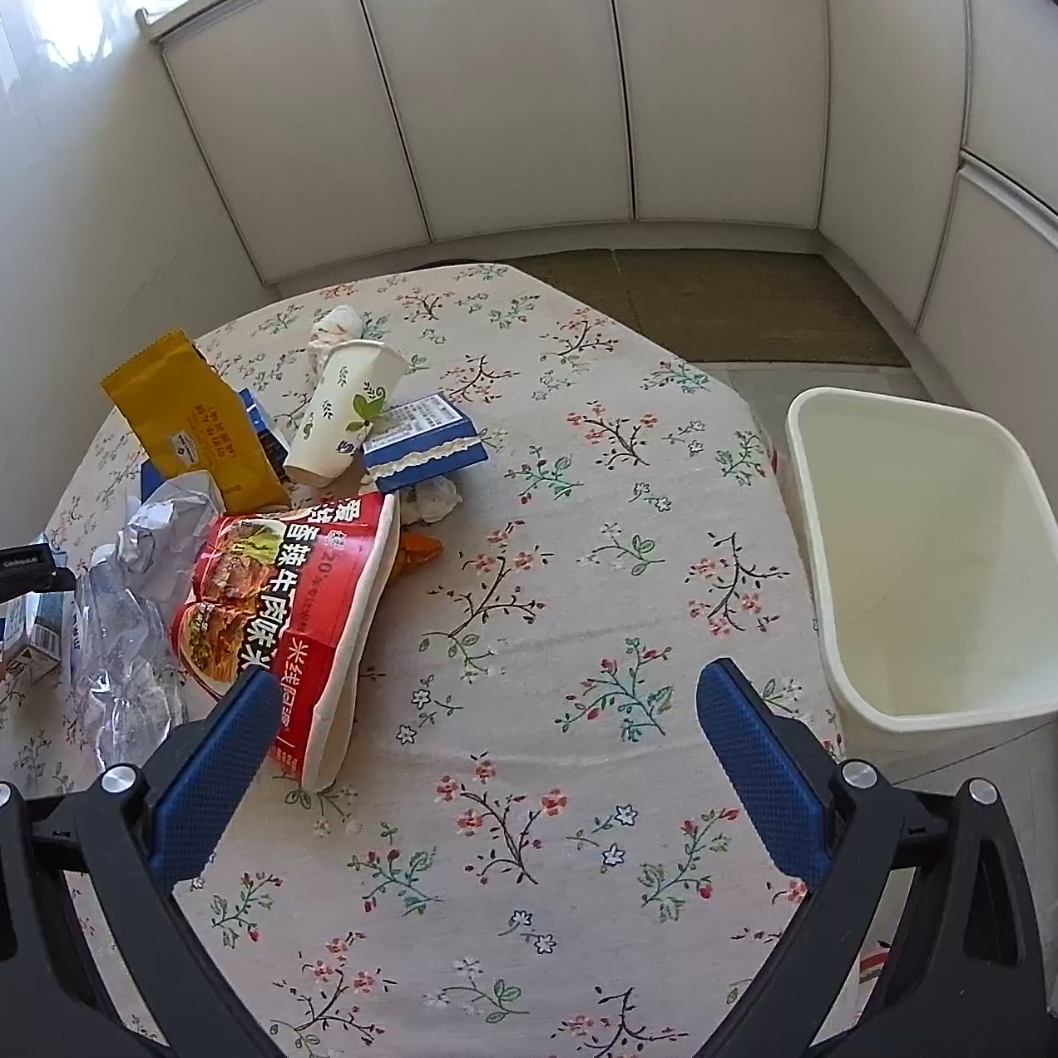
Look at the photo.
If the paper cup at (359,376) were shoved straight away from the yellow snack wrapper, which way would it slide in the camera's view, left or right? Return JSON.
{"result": "right"}
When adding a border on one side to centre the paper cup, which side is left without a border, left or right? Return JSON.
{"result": "right"}
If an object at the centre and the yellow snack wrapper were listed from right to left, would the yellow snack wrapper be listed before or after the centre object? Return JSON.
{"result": "after"}
